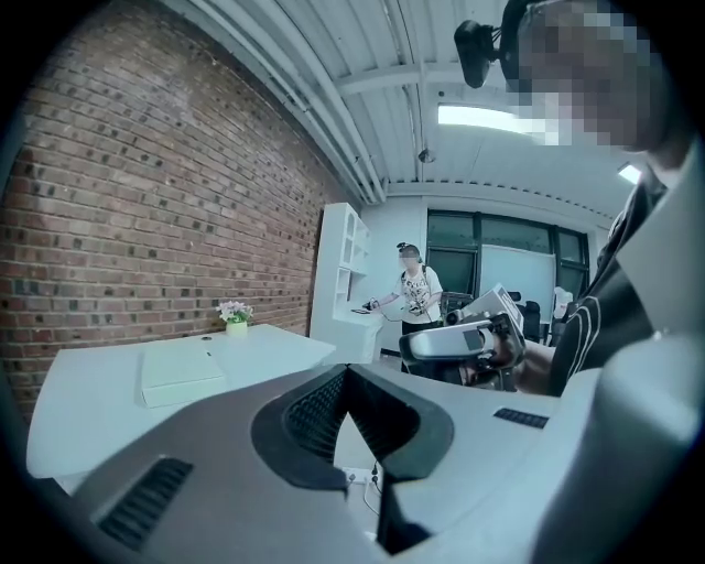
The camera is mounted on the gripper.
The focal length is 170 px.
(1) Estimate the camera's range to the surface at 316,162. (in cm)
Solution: 153.0 centimeters
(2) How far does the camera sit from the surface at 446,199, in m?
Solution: 2.358 meters
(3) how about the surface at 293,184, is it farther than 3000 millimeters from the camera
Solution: no
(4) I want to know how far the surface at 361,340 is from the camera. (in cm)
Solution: 141.9 centimeters
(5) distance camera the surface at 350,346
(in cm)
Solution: 145.2 centimeters
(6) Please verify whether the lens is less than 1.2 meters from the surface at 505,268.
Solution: no
